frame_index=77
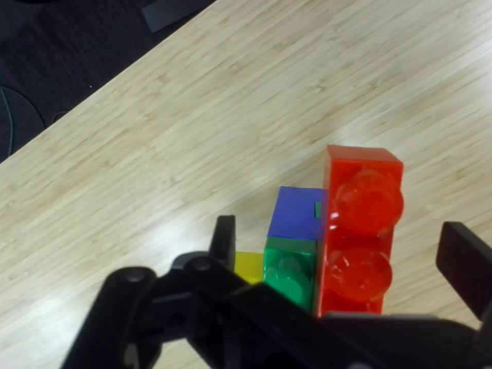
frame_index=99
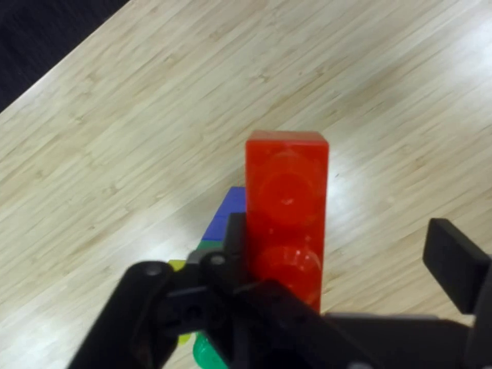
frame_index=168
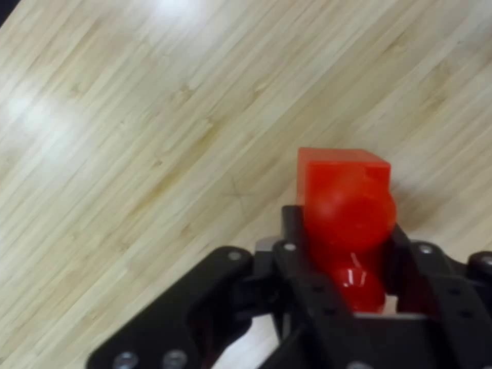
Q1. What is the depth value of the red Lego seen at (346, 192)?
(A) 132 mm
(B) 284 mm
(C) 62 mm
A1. A

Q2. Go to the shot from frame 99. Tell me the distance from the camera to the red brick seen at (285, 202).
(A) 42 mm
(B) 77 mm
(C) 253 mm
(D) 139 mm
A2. D

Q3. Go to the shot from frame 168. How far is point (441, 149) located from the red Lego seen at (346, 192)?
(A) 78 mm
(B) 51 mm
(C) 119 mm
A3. A

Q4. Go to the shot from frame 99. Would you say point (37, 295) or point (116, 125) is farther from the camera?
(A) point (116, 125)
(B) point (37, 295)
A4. B

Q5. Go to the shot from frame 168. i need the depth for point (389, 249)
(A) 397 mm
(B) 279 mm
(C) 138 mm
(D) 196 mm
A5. C

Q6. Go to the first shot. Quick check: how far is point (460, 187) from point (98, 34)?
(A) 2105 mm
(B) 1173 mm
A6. B

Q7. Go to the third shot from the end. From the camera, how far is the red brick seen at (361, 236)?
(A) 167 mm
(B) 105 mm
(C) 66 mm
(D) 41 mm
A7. A

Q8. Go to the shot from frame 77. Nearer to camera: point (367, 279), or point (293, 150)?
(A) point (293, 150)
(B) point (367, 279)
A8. B

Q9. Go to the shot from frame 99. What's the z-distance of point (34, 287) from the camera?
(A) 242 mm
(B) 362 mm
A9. B

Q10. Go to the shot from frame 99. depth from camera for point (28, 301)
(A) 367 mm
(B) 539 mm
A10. A

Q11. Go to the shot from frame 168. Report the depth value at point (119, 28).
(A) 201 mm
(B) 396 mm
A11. A

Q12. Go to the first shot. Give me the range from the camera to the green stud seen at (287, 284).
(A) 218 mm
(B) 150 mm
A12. A

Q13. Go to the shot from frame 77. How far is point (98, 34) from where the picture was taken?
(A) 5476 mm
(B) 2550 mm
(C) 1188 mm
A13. C

